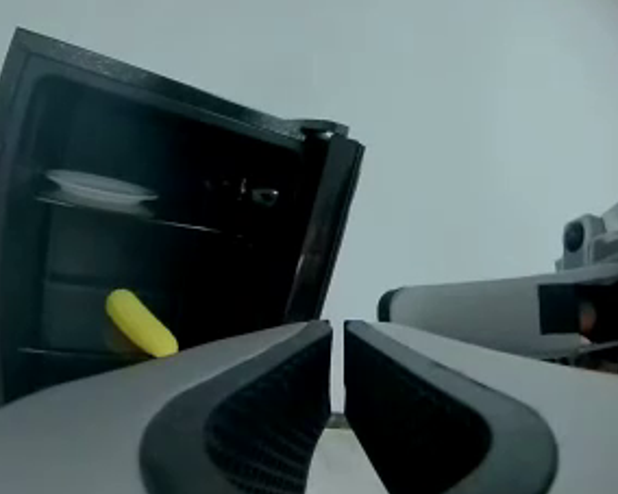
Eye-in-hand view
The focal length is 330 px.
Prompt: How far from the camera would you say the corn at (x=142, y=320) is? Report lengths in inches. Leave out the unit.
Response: 20.0

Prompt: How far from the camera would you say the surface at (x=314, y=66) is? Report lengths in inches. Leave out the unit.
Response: 37.0

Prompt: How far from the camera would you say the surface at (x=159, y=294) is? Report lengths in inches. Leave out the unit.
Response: 26.4

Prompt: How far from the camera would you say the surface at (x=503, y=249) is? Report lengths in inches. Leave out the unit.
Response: 48.5

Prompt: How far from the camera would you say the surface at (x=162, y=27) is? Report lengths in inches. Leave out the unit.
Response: 33.0

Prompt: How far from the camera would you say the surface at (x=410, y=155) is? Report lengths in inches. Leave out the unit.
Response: 42.2

